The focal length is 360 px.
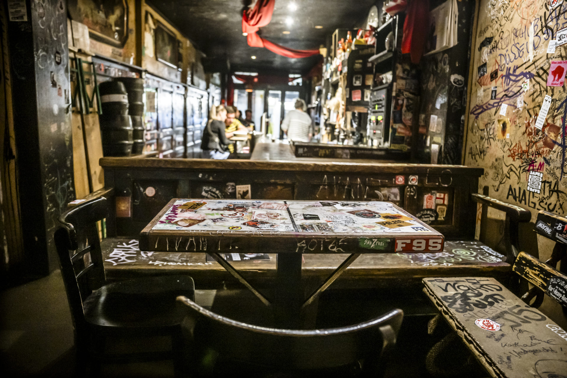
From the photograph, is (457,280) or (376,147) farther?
(376,147)

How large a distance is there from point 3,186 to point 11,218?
26cm

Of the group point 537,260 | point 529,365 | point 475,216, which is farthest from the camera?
point 475,216

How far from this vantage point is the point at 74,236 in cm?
146

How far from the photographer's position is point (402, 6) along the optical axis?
3.80m

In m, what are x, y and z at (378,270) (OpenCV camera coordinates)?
(0.58, 0.50, 2.22)

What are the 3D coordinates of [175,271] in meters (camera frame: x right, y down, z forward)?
(-0.65, 0.49, 2.15)

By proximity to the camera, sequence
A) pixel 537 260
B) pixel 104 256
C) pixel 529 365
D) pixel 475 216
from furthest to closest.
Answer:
pixel 475 216
pixel 104 256
pixel 537 260
pixel 529 365

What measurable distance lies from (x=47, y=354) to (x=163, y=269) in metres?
0.74

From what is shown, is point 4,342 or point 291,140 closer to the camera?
point 4,342

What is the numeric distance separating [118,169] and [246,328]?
88.3 inches

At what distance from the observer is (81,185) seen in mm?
3705

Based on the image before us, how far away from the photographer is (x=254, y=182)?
8.99 feet

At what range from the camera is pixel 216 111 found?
8.59 m

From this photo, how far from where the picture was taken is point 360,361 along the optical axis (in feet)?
4.32

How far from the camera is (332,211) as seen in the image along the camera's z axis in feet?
6.38

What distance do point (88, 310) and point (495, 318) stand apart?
186 cm

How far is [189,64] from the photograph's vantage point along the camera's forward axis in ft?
30.7

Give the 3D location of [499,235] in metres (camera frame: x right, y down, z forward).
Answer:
(1.69, 0.37, 2.83)

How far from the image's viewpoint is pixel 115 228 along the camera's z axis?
2719 millimetres

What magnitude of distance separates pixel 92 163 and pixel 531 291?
4013mm

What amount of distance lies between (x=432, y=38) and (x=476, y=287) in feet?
8.82

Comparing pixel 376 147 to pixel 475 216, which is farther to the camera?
pixel 376 147
